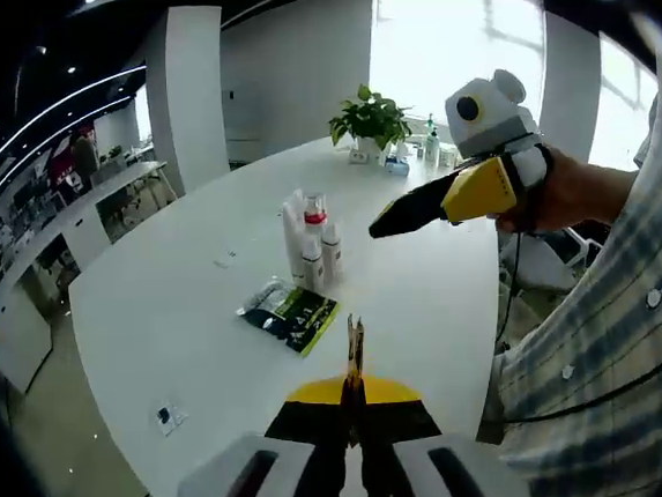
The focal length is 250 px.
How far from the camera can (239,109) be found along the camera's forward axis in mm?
2830

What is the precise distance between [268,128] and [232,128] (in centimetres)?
68.4

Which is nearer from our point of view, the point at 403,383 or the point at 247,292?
the point at 403,383

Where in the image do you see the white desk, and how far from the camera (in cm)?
(200, 319), 39.9 cm

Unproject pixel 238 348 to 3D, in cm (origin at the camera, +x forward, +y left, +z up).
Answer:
(35.3, 15.3, -15.9)

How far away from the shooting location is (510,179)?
0.383 feet

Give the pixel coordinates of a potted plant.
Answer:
(370, 120)

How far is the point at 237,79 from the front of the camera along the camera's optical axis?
2.578 m

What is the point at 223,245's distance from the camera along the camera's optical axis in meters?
0.586

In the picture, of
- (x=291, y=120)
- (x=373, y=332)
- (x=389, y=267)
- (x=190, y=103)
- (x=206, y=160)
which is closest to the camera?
(x=373, y=332)

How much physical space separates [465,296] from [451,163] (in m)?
0.908

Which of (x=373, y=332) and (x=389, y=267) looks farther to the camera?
(x=389, y=267)

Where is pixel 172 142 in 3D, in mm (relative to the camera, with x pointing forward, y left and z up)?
(1951, 1638, 1105)

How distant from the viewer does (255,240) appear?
1.950ft

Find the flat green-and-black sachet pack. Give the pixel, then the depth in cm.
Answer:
[291, 314], 40.3 cm

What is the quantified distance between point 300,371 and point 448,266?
1.236 feet

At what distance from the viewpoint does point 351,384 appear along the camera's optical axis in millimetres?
101

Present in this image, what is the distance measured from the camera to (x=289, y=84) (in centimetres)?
239.9

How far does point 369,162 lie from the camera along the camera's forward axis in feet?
3.512

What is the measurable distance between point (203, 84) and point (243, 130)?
1.098m
